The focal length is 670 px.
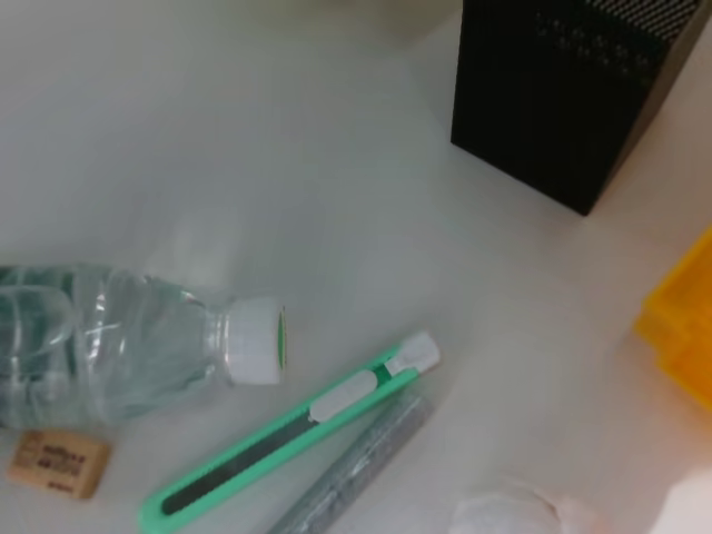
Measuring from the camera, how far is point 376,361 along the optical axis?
0.889 feet

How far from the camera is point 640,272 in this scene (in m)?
0.288

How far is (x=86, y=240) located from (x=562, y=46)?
8.60 inches

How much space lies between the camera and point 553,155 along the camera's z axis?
0.892 feet

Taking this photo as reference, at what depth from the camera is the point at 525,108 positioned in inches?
10.19

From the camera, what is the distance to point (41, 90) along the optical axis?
34.6 centimetres

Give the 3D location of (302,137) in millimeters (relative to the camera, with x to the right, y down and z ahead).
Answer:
(-30, -64, 326)

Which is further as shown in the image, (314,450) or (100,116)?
(100,116)

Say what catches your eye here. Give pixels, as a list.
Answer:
- bottle cap [253,338]

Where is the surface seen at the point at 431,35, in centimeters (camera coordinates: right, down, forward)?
(3.5, -12.0, 34.7)

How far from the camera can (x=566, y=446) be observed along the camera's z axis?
0.261 meters

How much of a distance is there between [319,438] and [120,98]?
0.201 meters

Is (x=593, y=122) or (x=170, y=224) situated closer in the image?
(x=593, y=122)

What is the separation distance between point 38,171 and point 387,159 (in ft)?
0.549

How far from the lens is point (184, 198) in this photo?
1.035 feet

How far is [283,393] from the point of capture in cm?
27.5

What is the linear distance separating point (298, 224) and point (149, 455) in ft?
0.379
